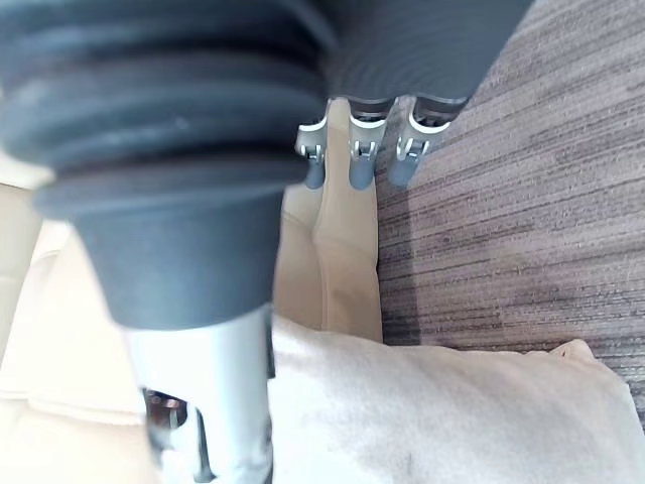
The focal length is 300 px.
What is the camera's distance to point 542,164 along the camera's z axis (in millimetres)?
413

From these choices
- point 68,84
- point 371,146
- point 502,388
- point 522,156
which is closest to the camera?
point 68,84

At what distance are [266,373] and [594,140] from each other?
0.517m

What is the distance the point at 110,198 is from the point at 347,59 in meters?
0.053

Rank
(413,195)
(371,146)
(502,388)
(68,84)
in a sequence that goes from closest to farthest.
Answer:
1. (68,84)
2. (371,146)
3. (502,388)
4. (413,195)

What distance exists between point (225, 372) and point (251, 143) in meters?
0.046

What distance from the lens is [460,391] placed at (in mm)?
172

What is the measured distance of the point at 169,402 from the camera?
0.065 meters

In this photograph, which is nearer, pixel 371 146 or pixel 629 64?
pixel 371 146

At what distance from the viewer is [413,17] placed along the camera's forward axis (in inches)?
2.22

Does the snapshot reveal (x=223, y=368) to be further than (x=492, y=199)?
No

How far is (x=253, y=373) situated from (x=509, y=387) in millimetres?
189

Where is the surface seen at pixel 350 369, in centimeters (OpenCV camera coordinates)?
(2.0, 6.4, 16.7)

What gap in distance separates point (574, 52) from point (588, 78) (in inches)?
2.10

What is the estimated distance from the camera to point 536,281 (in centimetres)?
37.6

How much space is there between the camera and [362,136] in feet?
0.482

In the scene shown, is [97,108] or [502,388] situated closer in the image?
[97,108]

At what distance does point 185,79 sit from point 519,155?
513mm

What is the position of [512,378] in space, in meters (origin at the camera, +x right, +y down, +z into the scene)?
(0.128, 0.082, 0.196)

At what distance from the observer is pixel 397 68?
0.068 m

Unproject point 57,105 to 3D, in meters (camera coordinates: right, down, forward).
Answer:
(-0.038, -0.022, 0.044)

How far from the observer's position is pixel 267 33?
47mm

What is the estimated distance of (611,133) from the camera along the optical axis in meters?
0.377
